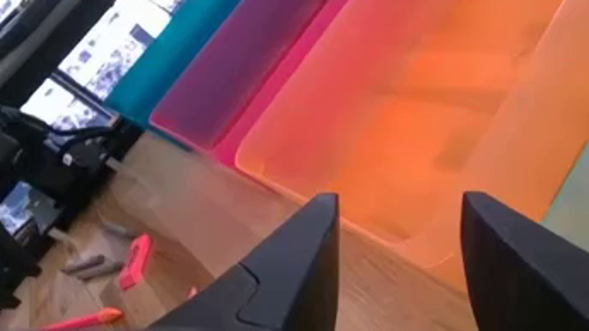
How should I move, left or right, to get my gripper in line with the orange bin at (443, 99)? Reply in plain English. To bring the tool in line with the orange bin at (443, 99), nudge it right.
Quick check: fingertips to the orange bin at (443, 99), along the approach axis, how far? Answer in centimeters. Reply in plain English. In the gripper's forward direction, the gap from the tips to the orange bin at (443, 99) measures 25.2 centimeters.
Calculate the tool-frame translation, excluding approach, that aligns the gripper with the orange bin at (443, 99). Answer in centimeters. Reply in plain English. The sideways and vertical offset from the gripper's axis to the orange bin at (443, 99) is 4.7 centimeters right and 6.0 centimeters down.
